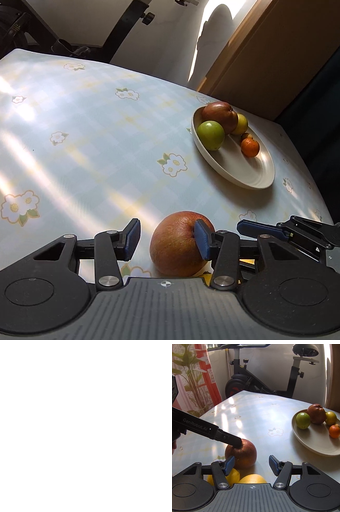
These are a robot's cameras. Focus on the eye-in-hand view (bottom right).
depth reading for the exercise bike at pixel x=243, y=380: 89cm
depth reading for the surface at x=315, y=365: 67cm
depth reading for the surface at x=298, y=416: 25cm
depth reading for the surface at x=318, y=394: 84cm
